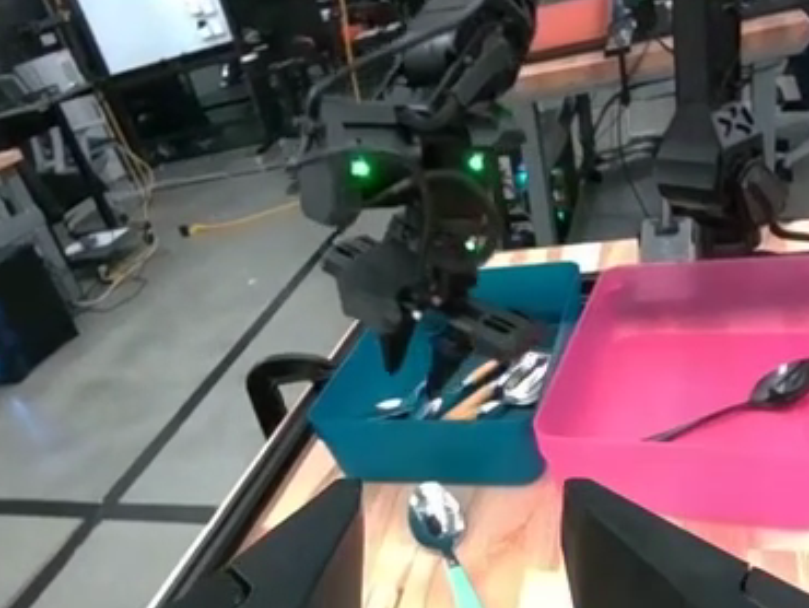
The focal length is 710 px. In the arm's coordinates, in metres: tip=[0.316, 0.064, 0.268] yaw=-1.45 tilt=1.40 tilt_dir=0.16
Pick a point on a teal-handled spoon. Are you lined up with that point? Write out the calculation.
Teal-handled spoon: pixel (458, 582)
Going straight down, the gripper lands: below the picture
Error right in the picture ≈ -0.036 m
Error up in the picture ≈ 0.246 m
Picture right, in the arm's axes = (cos(yaw), sin(yaw)) = (cos(-1.45), sin(-1.45)) = (0.121, -0.993)
Picture up, in the arm's axes = (-sin(yaw), cos(yaw)) = (0.993, 0.121)
Move = error right * picture right + error up * picture up = -0.036 * (0.121, -0.993) + 0.246 * (0.993, 0.121) = (0.240, 0.066) m
New position = tip + move = (0.316, 0.064) + (0.240, 0.066) = (0.556, 0.130) m
Distance to move = sqrt(0.240^2 + 0.066^2) = 0.249 m
Lined up (within 0.02 m)? 0.249 >= 0.02, so no
